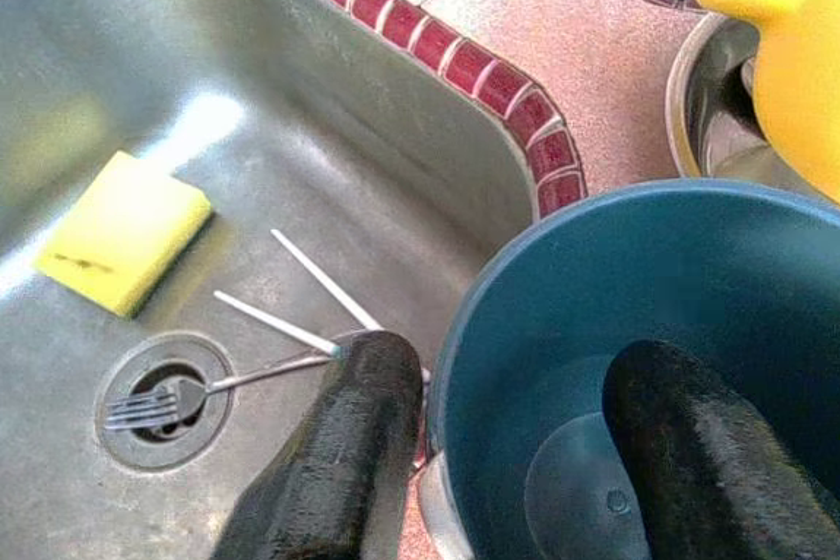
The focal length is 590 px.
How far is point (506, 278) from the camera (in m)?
0.094
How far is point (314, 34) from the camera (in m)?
0.295
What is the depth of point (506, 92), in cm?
22.9
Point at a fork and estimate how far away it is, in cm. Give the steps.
Position in the image: (161, 401)
Edge pixels: (103, 425), (317, 354)
Apparent span = √((317 - 103)² + (425 - 354)²) = 225 px
Actual span ≈ 13.9 cm
Depth = focal length · actual span / apparent span = 590 · 13.9 / 225 = 36.4 cm
